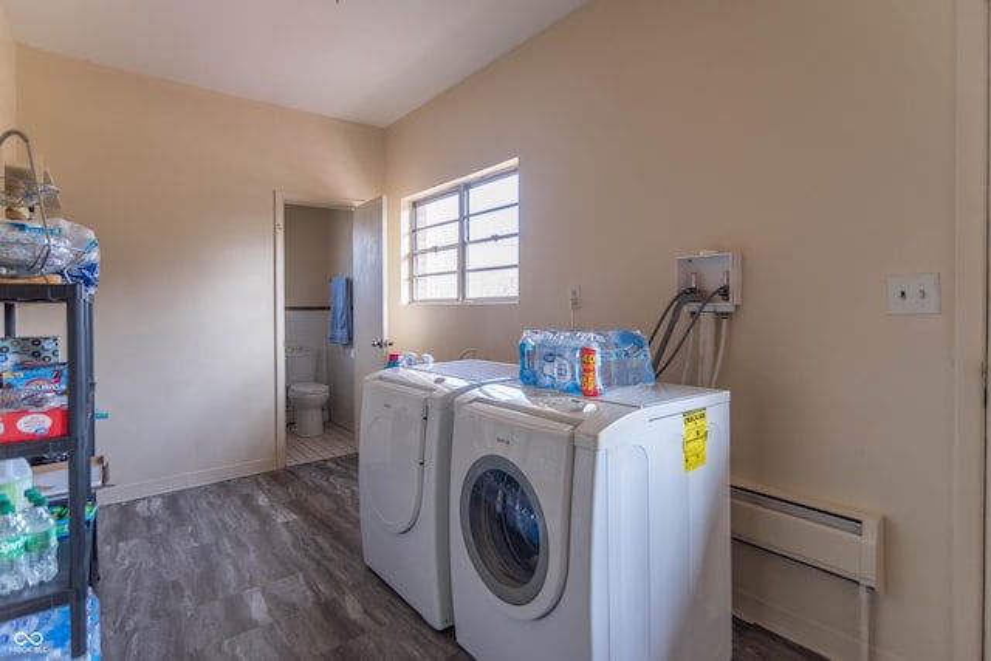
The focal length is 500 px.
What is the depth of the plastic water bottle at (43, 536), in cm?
119.5
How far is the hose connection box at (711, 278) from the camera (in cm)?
186.4
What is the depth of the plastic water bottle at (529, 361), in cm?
184.5
